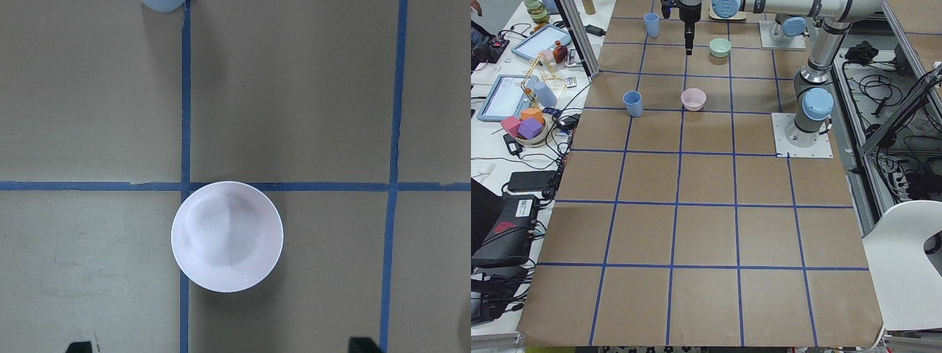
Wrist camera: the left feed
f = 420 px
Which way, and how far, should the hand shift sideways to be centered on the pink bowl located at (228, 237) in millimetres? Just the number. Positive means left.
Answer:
-35
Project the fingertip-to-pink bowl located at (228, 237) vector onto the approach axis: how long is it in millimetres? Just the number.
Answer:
323
